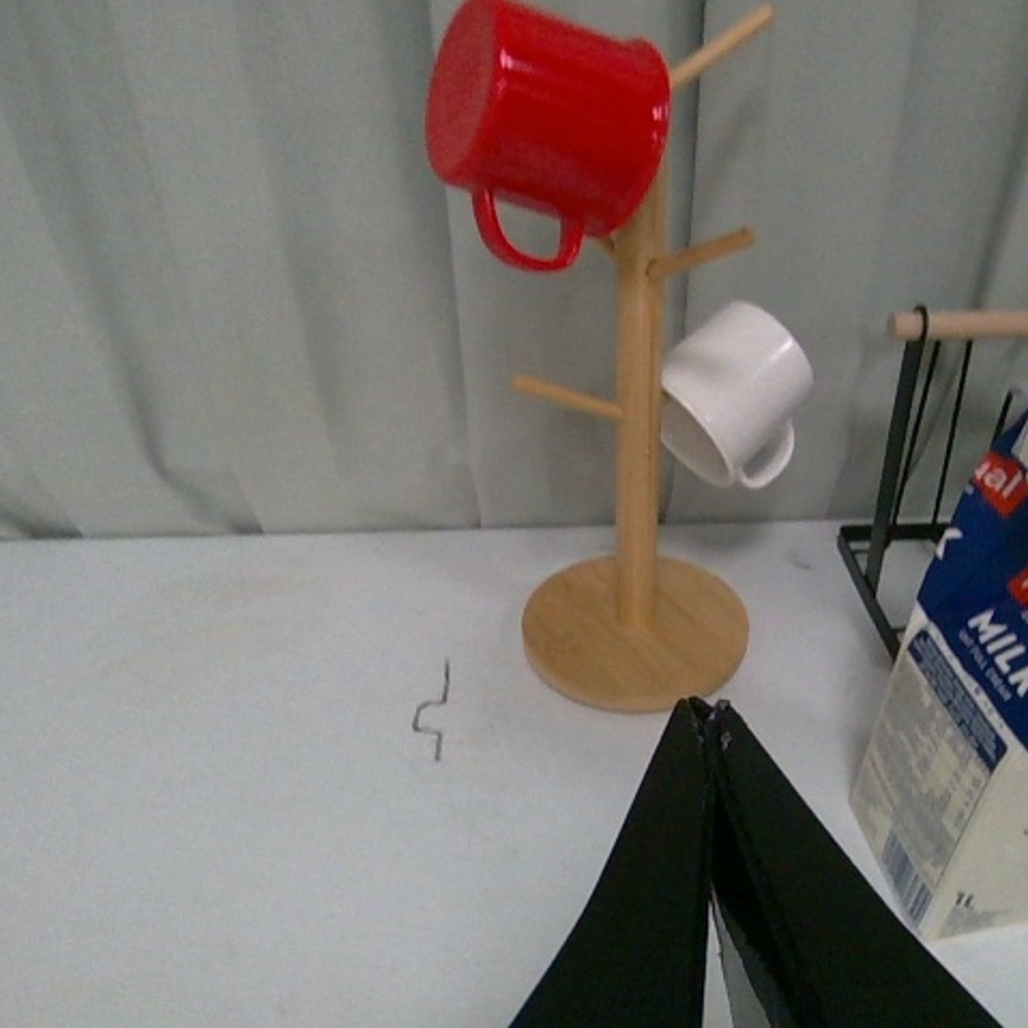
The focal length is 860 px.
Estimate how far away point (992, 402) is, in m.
0.499
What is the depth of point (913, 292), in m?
0.482
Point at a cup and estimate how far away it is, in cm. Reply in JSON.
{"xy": [735, 383], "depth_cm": 40.1}
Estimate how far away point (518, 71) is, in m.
0.276
